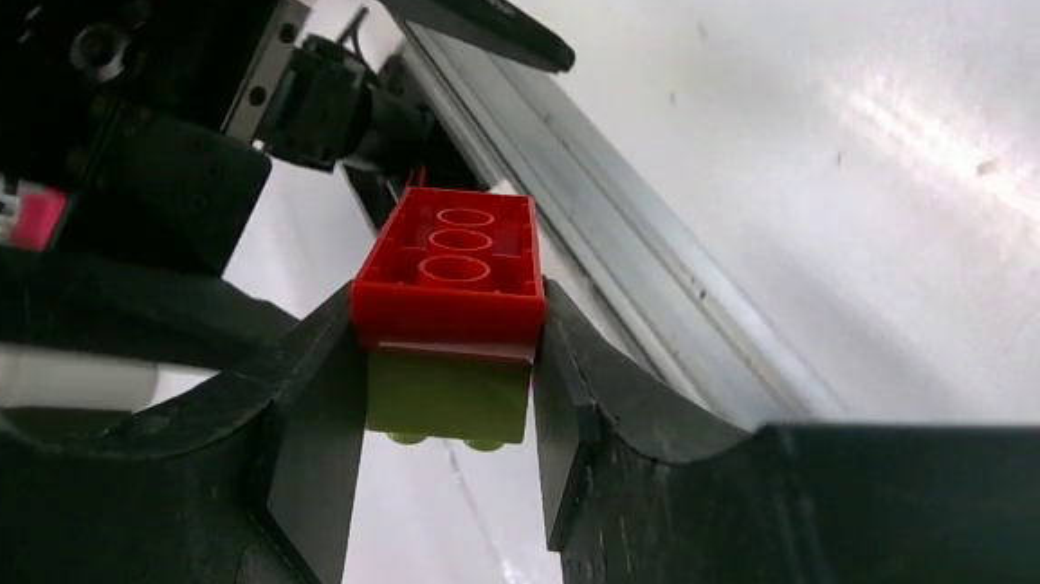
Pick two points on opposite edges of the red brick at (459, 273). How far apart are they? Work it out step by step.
True span: about 3.1 cm
Opposite edges: (365, 265), (541, 281)
Span in pixels = sqrt((541 - 365)^2 + (281 - 265)^2) = 177 px
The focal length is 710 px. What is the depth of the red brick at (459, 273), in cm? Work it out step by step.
Distance = focal length * true span / span in pixels = 710 * 3.1 / 177 = 12.4 cm
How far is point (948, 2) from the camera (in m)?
0.308
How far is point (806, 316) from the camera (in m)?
0.321
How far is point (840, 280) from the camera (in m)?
0.314
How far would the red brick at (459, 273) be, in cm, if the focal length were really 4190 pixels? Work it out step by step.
Distance = focal length * true span / span in pixels = 4190 * 3.1 / 177 = 73.4 cm
